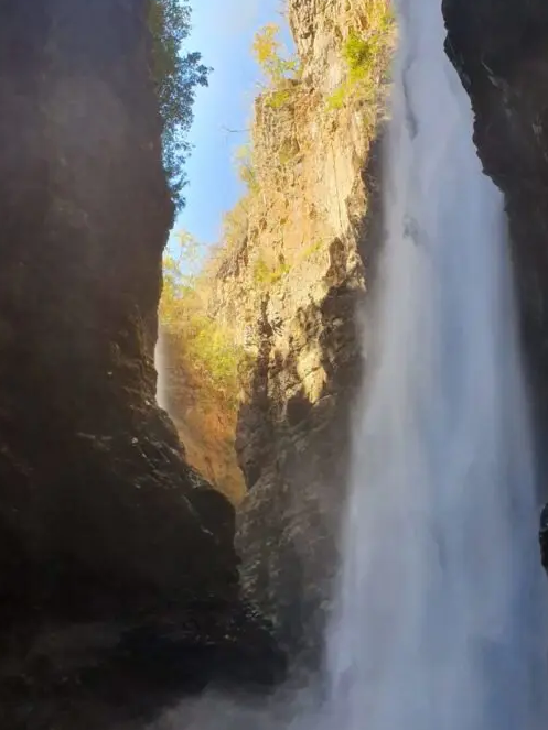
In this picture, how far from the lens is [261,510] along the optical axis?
790 inches

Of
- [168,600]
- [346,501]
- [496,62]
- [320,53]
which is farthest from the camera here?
[320,53]

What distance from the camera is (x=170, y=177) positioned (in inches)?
797

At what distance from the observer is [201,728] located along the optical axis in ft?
41.6

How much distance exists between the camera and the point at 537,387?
12571mm

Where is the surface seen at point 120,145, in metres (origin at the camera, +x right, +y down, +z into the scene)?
(-2.67, -3.82, 14.52)

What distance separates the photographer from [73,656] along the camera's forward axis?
1159cm

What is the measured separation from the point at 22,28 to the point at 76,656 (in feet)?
30.7

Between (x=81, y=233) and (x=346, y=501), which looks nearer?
(x=81, y=233)

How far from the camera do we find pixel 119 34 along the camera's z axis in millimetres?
14879

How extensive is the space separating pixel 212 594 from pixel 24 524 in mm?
3346

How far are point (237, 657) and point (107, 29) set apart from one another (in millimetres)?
11064

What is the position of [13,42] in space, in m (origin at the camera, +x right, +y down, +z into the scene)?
(-3.91, -4.85, 12.56)

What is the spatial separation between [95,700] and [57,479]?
3.17 m

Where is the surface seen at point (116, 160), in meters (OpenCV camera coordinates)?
(-2.73, -3.55, 14.40)

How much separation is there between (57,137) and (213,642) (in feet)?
27.6

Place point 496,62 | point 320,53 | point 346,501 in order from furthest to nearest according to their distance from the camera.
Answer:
point 320,53 → point 346,501 → point 496,62

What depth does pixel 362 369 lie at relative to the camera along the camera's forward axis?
780 inches

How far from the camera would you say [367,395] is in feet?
64.0

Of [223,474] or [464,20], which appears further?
[223,474]

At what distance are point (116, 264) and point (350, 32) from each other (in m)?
11.6

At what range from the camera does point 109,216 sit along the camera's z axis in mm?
14136

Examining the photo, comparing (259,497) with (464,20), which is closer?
(464,20)
